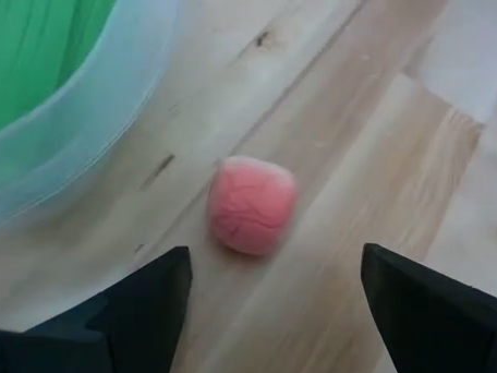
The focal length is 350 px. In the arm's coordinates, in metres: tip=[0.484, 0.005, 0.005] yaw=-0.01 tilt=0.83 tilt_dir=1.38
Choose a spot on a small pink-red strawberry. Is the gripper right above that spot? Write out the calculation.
Small pink-red strawberry: at (253, 205)
Where the gripper would land: (267, 267)
Gap right in the image ≈ -0.009 m
Gap up in the image ≈ 0.012 m
Image right, in the arm's axes = (cos(yaw), sin(yaw)) = (cos(-0.01), sin(-0.01)) = (1.000, -0.010)
Image up, in the arm's axes = (-sin(yaw), cos(yaw)) = (0.010, 1.000)
Move = gap right × image right + gap up × image up = -0.009 × (1.000, -0.010) + 0.012 × (0.010, 1.000) = (-0.009, 0.012) m
Target = tip + move = (0.484, 0.005) + (-0.009, 0.012) = (0.475, 0.017) m
Distance to move = √((-0.009)² + 0.012²) = 0.015 m
Lined up (within 0.02 m)? 0.015 < 0.02, so yes
